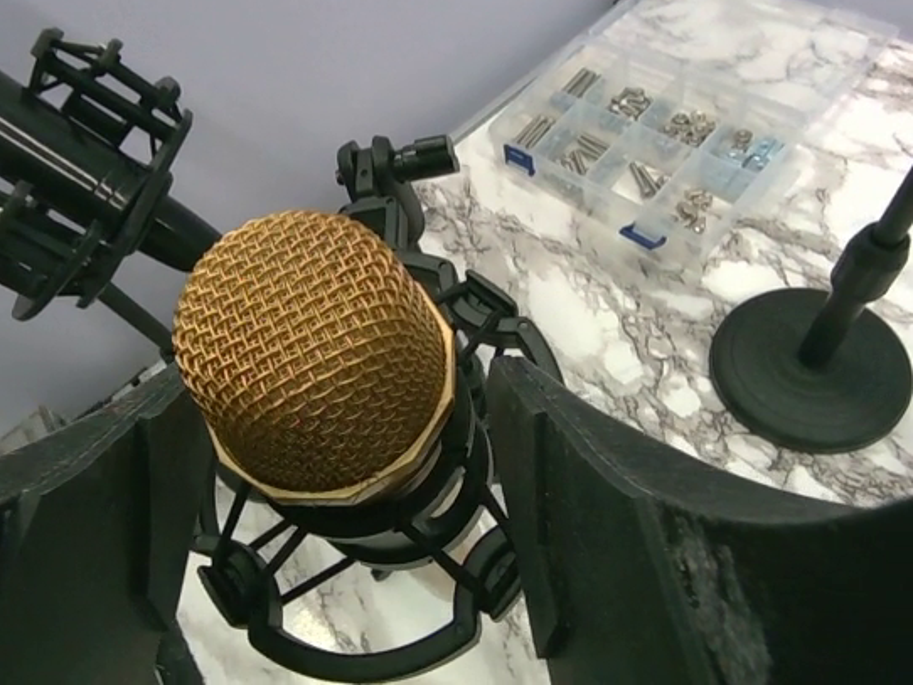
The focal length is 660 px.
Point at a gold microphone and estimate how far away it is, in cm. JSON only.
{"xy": [315, 361], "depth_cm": 10.5}
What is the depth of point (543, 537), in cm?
10.2
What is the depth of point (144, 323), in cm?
35.7
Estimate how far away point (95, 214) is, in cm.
22.3
